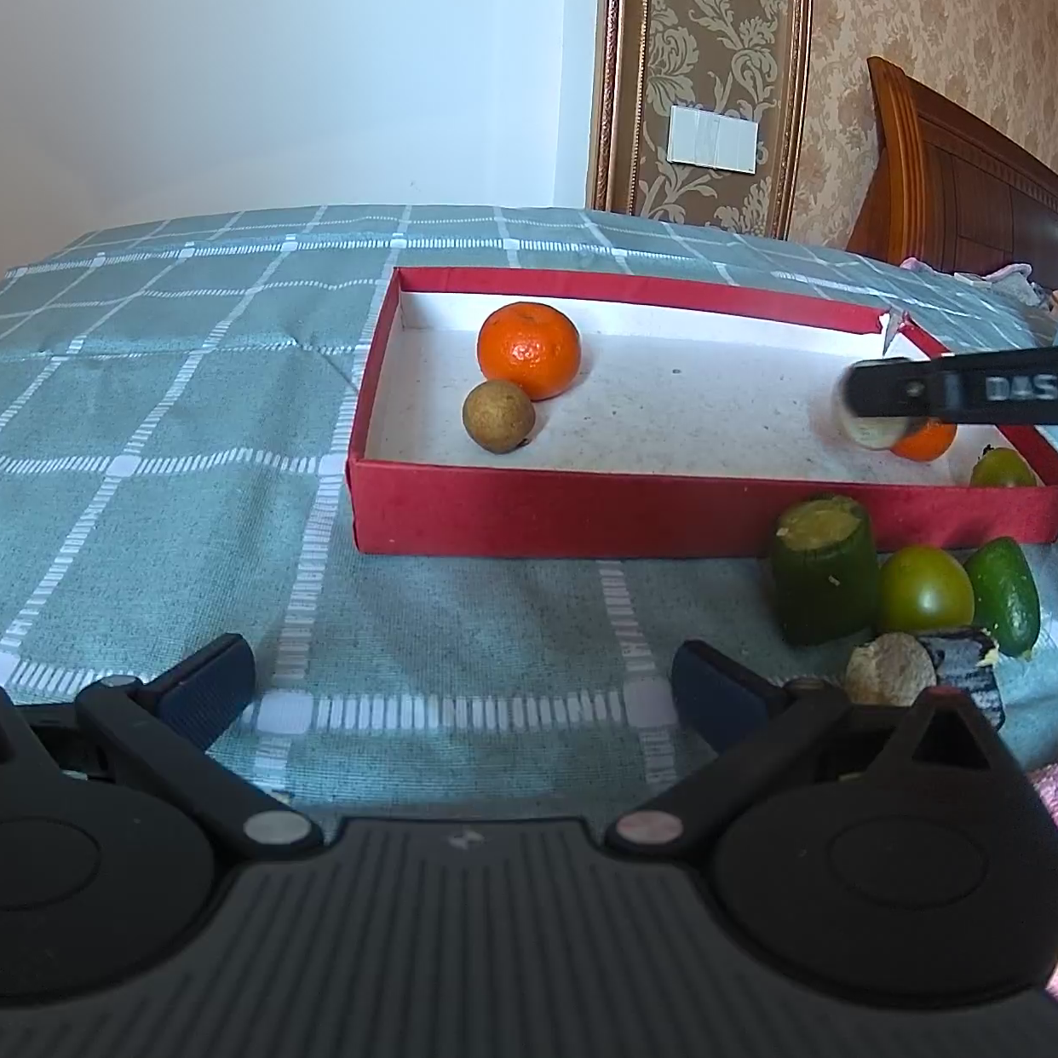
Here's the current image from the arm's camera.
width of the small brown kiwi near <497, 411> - 2.5 centimetres
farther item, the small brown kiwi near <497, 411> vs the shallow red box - the shallow red box
